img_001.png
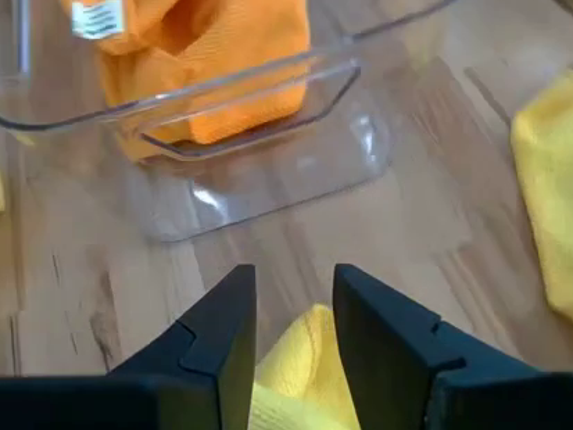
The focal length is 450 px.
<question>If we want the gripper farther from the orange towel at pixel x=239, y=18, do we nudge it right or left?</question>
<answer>right</answer>
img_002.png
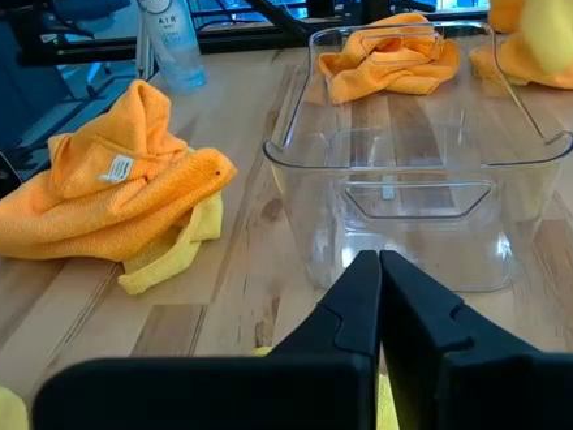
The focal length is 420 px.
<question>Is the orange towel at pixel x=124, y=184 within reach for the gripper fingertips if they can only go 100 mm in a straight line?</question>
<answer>nope</answer>
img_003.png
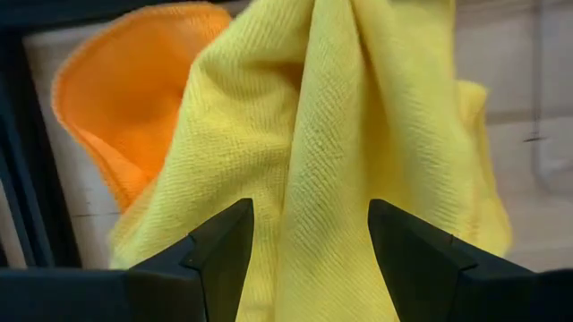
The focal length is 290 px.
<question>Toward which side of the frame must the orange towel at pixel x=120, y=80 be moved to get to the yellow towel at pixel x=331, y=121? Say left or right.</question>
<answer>right</answer>
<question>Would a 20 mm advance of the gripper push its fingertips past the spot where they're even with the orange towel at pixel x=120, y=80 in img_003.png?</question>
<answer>nope</answer>
